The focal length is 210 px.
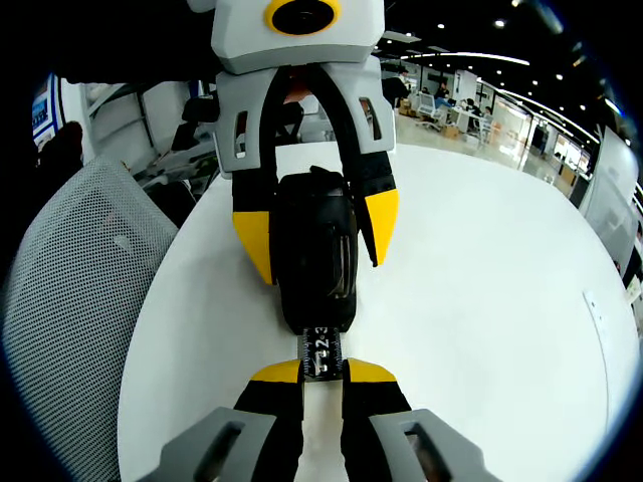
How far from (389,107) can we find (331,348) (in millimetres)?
142

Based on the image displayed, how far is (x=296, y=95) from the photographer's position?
110 mm

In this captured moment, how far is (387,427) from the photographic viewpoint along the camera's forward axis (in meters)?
0.049

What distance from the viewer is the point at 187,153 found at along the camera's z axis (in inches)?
34.45

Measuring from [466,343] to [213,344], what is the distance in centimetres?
19.2

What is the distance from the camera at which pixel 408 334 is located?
5.41 inches

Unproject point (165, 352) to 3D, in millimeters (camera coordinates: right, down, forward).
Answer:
(-130, 79, 124)

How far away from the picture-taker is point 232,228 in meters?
0.225

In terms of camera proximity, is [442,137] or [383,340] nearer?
[383,340]

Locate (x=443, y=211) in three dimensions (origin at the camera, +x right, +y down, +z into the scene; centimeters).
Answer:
(15.2, -5.7, 23.7)

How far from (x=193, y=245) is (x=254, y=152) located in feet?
0.545

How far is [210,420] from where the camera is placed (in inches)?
1.81

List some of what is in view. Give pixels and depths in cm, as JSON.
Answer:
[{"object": "case", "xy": [313, 263], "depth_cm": 10.0}]

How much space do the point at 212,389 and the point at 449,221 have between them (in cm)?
28.8

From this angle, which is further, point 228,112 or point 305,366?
point 305,366

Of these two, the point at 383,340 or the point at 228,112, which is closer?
the point at 228,112

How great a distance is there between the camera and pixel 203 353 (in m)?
0.128

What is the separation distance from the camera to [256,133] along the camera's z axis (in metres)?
0.090
